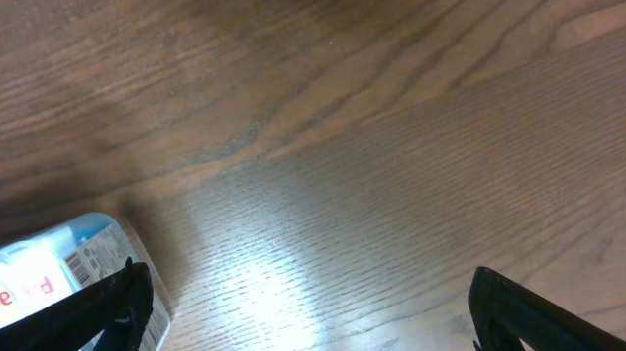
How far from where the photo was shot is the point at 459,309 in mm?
269

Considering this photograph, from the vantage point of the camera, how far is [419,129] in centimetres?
23.7

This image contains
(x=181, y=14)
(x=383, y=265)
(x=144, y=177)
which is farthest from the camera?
(x=383, y=265)

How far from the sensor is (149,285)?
0.095m

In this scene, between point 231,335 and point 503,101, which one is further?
point 231,335

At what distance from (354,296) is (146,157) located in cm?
19.3

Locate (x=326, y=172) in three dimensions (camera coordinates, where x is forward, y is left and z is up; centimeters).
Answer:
(24.0, -1.0, 0.2)

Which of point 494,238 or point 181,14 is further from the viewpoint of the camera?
point 494,238

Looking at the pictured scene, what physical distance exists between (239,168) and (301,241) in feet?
0.243

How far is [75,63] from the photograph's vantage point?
21.5 cm

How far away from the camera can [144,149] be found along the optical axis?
229 mm

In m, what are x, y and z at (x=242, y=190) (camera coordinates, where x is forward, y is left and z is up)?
(0.239, 0.053, -0.011)

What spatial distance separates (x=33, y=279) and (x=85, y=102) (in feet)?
0.386

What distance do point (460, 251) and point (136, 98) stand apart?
271 millimetres

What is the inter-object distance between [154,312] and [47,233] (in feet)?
0.319

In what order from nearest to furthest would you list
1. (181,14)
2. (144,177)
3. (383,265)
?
(181,14) < (144,177) < (383,265)

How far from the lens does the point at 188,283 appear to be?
0.828ft

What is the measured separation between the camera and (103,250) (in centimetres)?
20.8

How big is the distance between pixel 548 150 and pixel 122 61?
0.318 m

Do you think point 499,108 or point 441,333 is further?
point 441,333

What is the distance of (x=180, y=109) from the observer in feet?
0.739

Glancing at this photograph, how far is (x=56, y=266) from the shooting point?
0.175 metres

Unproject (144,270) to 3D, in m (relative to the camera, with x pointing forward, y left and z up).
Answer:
(0.091, 0.049, -0.027)
